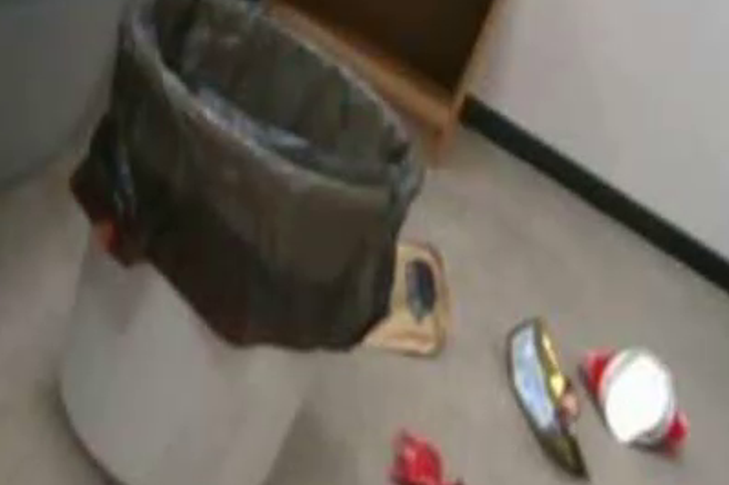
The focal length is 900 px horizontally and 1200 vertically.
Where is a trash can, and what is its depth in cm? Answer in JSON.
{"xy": [248, 182], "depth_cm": 59.4}
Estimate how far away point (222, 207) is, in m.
0.605
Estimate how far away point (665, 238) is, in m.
1.851
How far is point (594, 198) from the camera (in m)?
1.869
